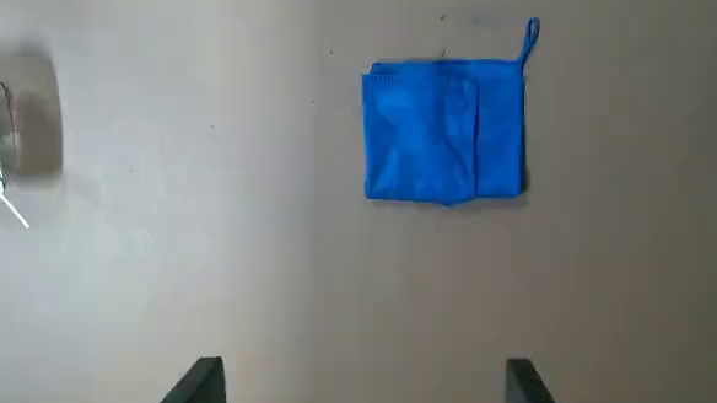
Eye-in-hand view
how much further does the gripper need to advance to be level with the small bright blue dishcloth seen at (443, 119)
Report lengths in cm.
36.0
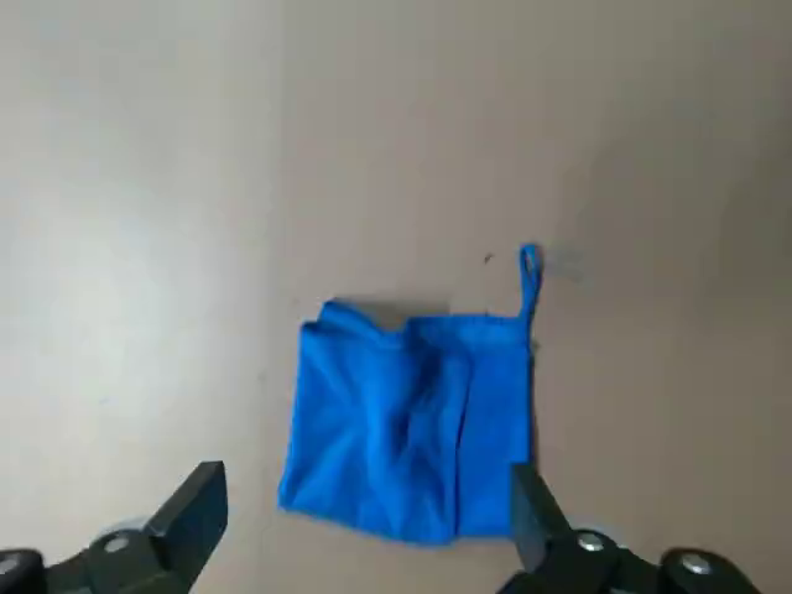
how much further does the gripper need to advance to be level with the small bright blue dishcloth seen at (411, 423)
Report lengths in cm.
13.5
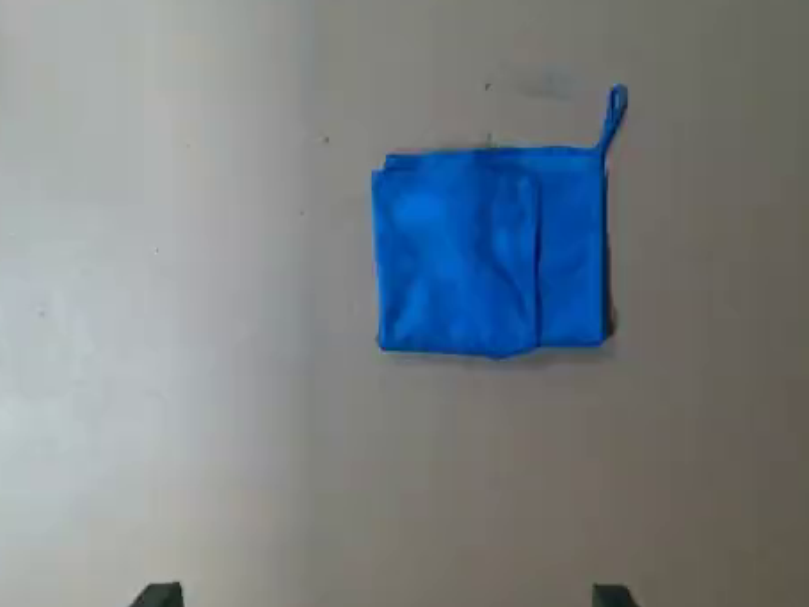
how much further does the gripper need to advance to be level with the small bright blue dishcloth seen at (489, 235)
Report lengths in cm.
36.1
